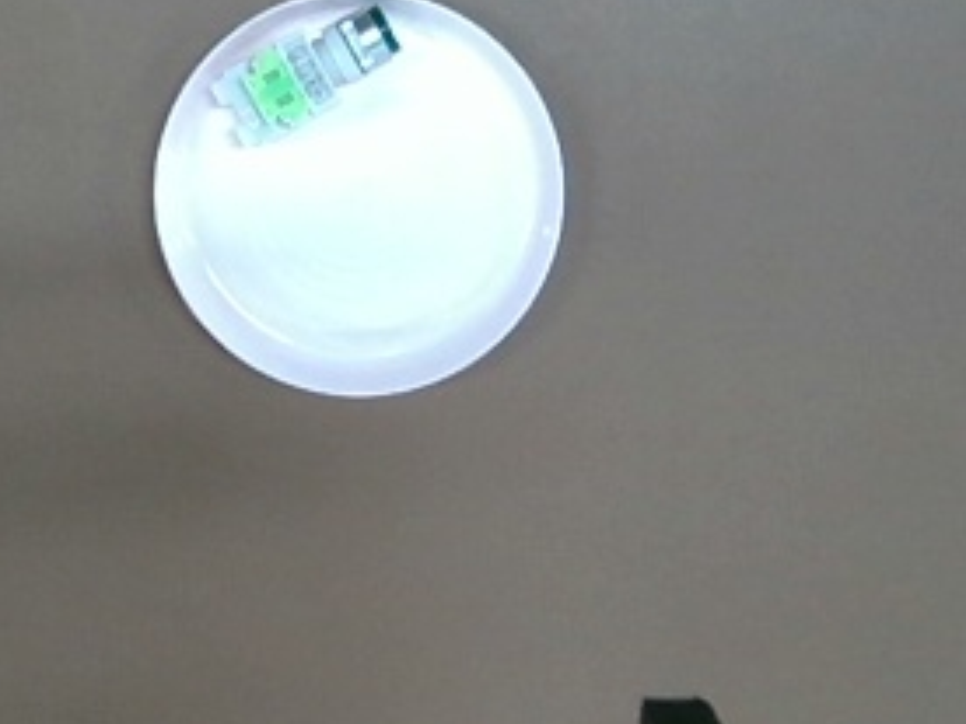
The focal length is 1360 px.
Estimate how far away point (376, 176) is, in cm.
62.6
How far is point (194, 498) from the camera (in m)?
0.648
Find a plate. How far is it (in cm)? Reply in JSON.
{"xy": [365, 250], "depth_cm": 62.9}
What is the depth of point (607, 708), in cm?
65.7
